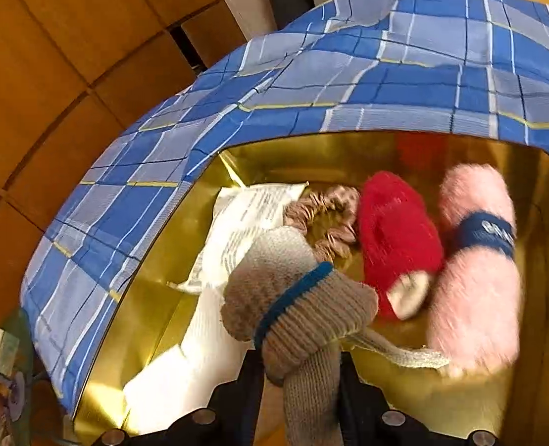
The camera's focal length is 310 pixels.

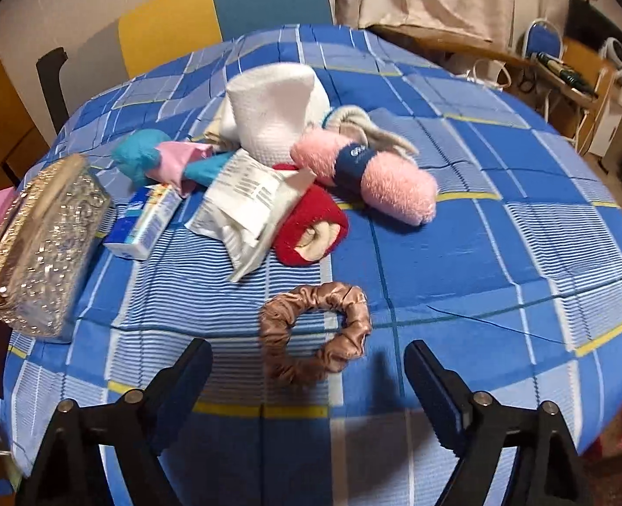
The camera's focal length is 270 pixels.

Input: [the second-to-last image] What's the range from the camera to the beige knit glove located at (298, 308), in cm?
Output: 10.1 cm
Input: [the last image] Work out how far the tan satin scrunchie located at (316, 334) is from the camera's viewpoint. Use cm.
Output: 15.5 cm
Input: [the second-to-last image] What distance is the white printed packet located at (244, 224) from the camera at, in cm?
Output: 22.1 cm
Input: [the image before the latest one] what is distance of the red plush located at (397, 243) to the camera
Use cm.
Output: 15.3 cm
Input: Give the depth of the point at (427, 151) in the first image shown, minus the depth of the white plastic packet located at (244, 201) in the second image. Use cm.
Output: 2.7 cm
